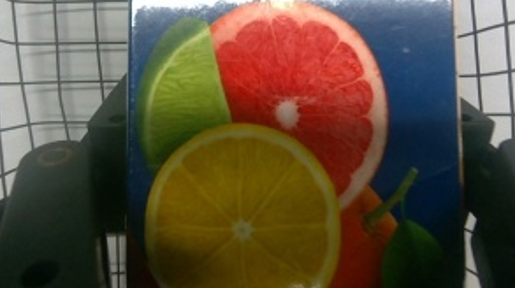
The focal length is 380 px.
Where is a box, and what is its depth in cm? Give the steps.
Location: (310, 137)
Opposite edges: (130, 97), (456, 97)
Size in pixels = 456 - 130 = 326 px
True size ≈ 5.0 cm
Distance = focal length * true size / size in pixels = 380 * 5.0 / 326 = 5.8 cm
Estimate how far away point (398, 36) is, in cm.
5.9
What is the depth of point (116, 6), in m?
0.130
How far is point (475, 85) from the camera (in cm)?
13.5
